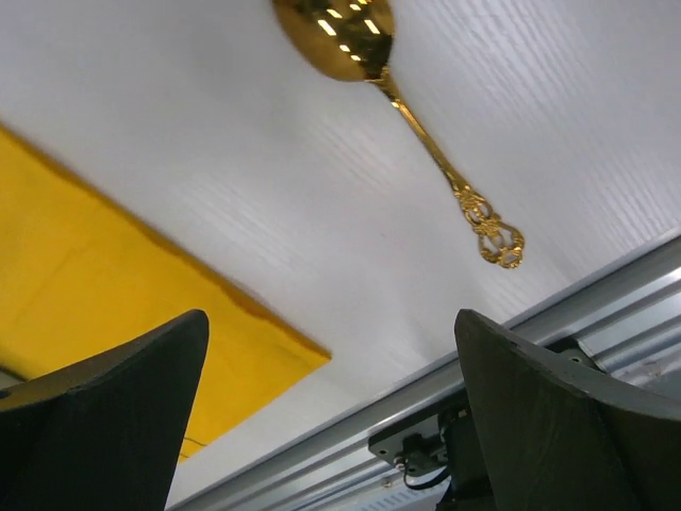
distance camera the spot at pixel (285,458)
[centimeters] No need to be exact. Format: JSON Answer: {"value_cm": 41}
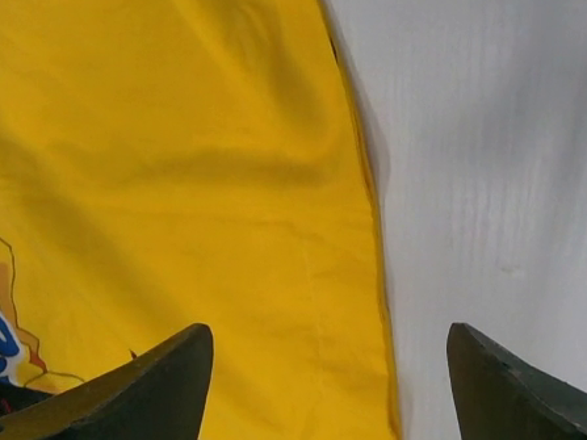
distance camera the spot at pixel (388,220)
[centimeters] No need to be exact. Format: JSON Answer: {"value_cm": 24}
